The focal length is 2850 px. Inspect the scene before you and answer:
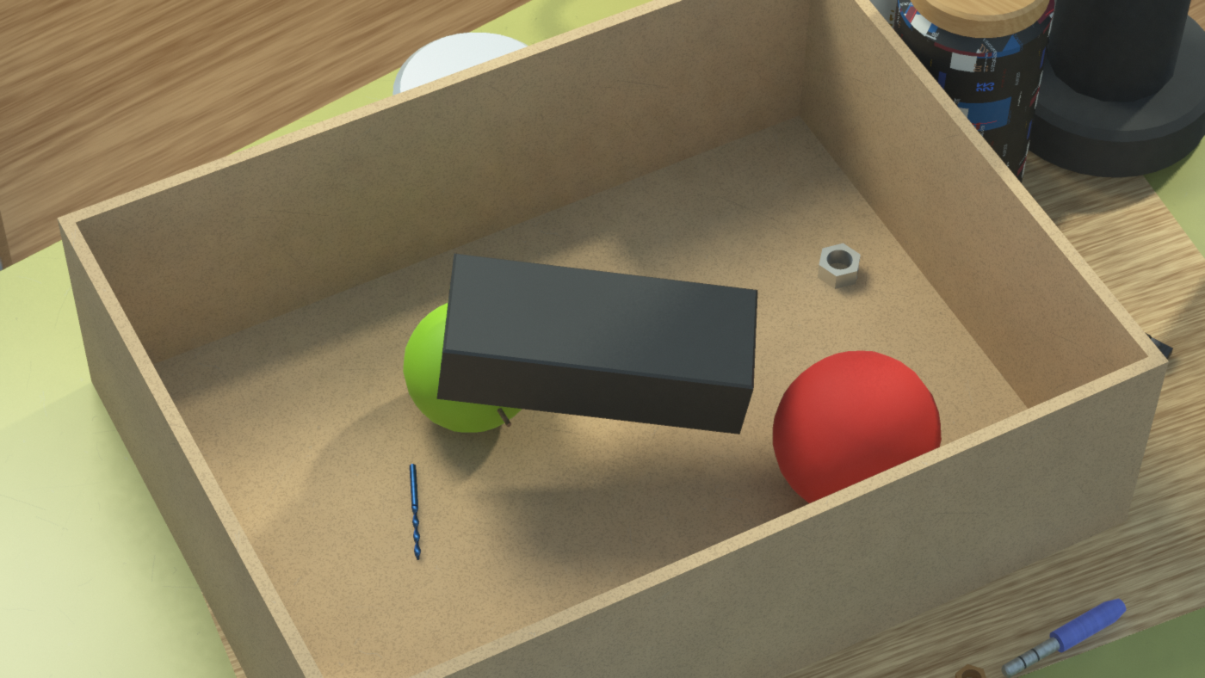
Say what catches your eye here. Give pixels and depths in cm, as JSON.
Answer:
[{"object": "block", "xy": [598, 344], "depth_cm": 127.0}]

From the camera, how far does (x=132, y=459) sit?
1.349 m

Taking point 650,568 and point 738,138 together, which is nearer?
point 650,568

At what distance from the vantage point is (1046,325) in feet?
4.338

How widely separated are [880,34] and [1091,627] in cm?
30.2

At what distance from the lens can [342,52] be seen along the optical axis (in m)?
2.642

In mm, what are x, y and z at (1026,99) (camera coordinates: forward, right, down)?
(1382, 206, -116)

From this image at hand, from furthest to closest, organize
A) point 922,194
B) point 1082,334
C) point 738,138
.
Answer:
point 738,138
point 922,194
point 1082,334

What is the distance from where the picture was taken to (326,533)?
1.322 m

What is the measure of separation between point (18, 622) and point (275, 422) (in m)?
0.157

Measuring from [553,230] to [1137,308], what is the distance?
0.967ft

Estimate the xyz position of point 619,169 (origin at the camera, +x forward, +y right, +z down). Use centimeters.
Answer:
(145.2, 0.9, -8.6)

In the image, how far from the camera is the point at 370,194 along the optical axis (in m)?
1.371

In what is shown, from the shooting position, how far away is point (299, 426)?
1361 mm

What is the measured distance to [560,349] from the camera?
1.266 metres

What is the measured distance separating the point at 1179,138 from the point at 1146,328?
0.367 ft

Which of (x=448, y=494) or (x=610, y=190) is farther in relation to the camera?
(x=610, y=190)

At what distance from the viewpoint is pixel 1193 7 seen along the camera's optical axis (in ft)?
8.834
